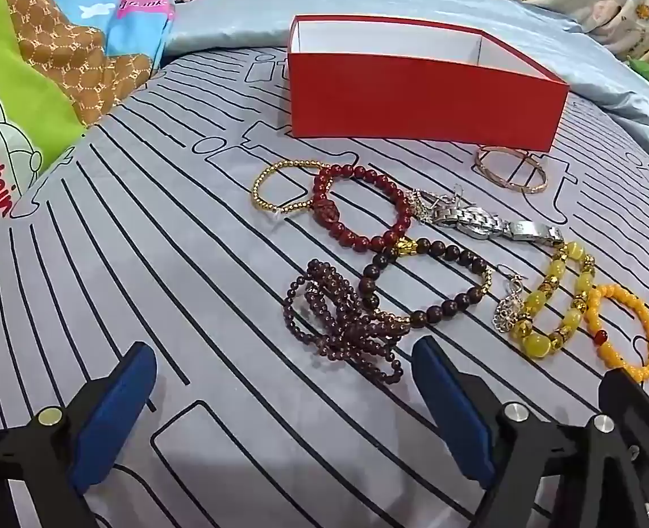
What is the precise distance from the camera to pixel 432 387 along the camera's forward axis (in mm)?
104

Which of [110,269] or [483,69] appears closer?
[110,269]

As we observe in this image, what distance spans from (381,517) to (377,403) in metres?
0.045

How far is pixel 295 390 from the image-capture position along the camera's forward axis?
129 millimetres

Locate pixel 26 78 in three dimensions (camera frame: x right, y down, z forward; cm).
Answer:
(-28.6, -18.0, 21.1)

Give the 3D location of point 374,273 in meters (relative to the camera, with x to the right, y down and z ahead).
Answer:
(0.024, 0.004, 0.163)

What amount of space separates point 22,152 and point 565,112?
0.571 m

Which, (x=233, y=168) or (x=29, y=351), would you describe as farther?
(x=233, y=168)

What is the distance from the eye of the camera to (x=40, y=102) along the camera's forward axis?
231mm

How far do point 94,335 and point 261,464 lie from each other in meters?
0.097

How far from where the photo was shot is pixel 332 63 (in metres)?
0.209

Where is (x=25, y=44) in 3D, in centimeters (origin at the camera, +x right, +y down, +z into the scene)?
(-32.6, -24.4, 22.1)

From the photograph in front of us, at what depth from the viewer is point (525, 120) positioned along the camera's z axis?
0.231m

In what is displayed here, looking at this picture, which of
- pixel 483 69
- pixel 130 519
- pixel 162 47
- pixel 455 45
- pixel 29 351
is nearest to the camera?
pixel 130 519

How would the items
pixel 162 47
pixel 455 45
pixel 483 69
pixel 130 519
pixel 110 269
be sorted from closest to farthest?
pixel 130 519 < pixel 110 269 < pixel 483 69 < pixel 455 45 < pixel 162 47

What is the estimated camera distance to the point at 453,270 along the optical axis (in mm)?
171

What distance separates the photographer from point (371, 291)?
157 mm

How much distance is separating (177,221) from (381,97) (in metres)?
0.164

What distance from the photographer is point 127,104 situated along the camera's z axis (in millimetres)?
303

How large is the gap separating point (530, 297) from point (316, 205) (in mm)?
123

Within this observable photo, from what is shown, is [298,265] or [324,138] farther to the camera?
[324,138]

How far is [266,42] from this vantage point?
0.403 m

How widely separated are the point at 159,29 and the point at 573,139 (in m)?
0.561
